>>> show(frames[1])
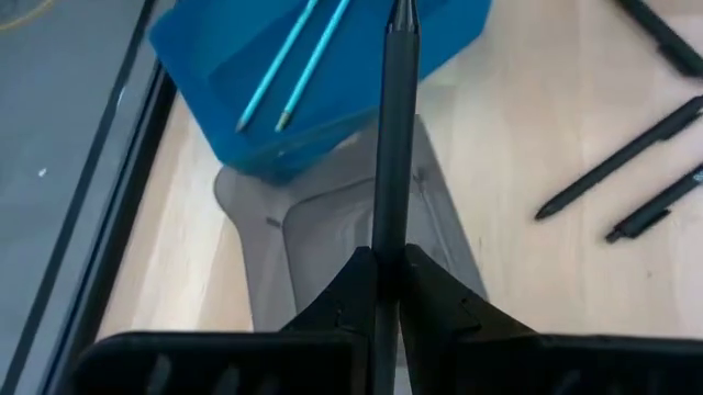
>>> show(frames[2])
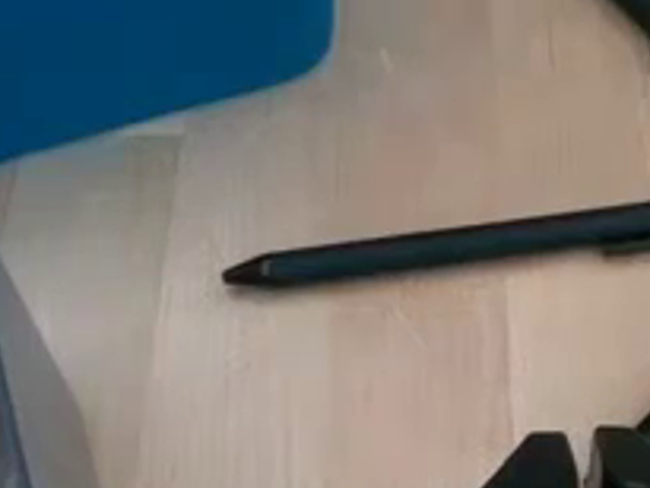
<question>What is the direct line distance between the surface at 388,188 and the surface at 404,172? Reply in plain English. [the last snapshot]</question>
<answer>The direct distance between the surface at 388,188 and the surface at 404,172 works out to 0.7cm.</answer>
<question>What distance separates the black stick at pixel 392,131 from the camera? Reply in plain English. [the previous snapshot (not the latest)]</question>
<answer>From the lens, the black stick at pixel 392,131 is about 9.5cm away.</answer>
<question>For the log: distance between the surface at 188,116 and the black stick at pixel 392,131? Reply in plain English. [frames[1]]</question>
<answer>Taking depth into account, the surface at 188,116 and the black stick at pixel 392,131 are 33.3cm apart.</answer>
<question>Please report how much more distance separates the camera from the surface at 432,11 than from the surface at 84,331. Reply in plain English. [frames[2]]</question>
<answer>The distance from the camera to the surface at 432,11 exceeds that to the surface at 84,331 by 5.2cm.</answer>
